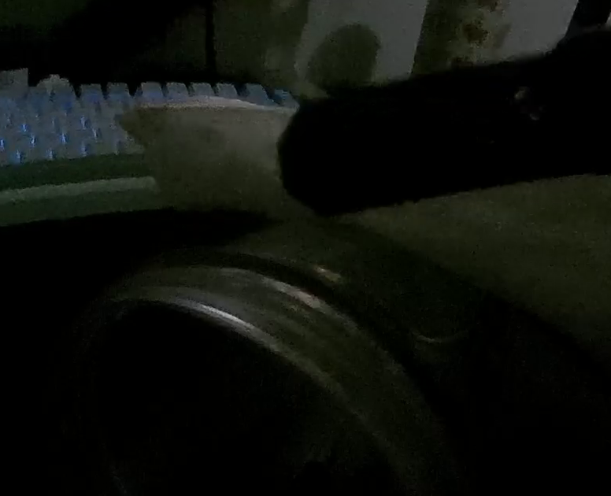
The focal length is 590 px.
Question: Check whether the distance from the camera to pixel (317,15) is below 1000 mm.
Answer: Yes.

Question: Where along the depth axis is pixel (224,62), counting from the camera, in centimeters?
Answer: Approx. 58.6 cm.

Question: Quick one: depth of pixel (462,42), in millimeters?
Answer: Approx. 539 mm.

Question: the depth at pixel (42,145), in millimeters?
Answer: Approx. 291 mm.

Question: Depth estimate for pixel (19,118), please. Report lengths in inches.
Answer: Approx. 12.3 in.

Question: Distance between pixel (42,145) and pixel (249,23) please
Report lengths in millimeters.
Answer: Approx. 346 mm.

